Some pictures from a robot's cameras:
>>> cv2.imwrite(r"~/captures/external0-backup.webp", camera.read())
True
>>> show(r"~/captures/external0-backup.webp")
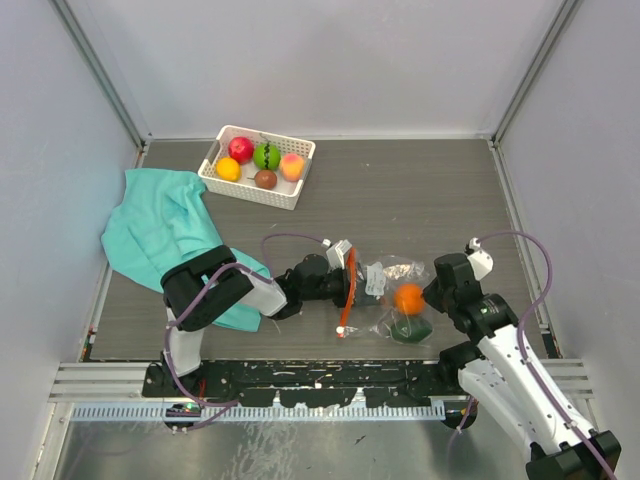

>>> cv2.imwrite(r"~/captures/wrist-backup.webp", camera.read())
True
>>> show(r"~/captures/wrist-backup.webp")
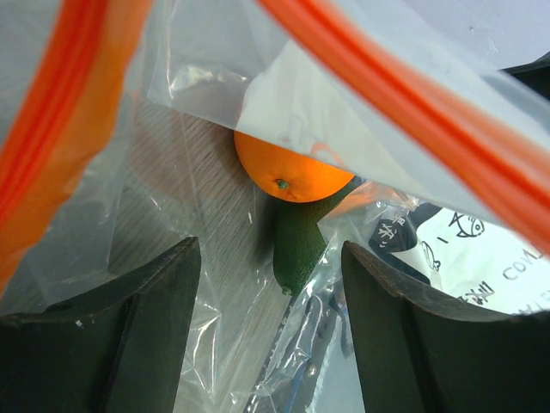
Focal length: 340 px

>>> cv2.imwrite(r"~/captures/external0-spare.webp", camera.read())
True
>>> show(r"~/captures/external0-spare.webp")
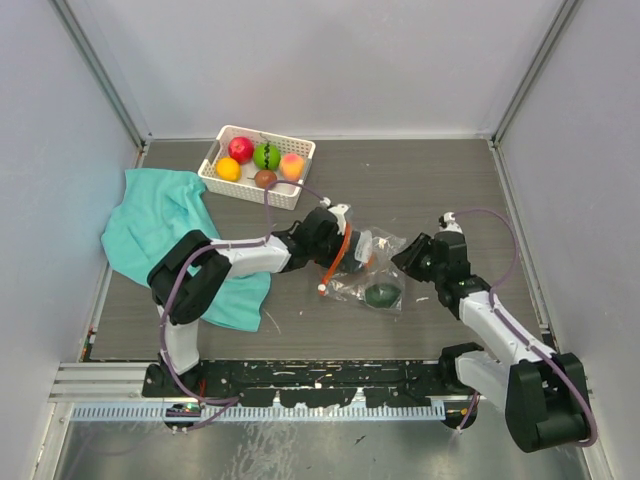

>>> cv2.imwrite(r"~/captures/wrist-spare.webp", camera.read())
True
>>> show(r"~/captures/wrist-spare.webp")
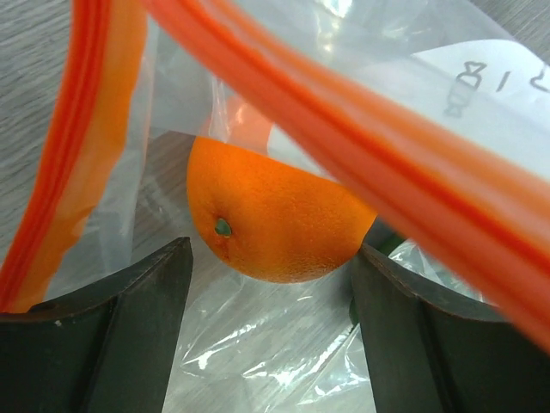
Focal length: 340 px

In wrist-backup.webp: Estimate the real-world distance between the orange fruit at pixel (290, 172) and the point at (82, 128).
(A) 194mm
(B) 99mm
(B) 99mm
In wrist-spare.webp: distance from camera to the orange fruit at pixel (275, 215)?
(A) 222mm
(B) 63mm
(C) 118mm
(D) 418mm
(C) 118mm
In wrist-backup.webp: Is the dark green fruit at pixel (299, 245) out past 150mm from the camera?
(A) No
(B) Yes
(B) Yes
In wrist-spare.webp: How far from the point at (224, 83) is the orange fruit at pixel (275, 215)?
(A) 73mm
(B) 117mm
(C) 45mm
(A) 73mm
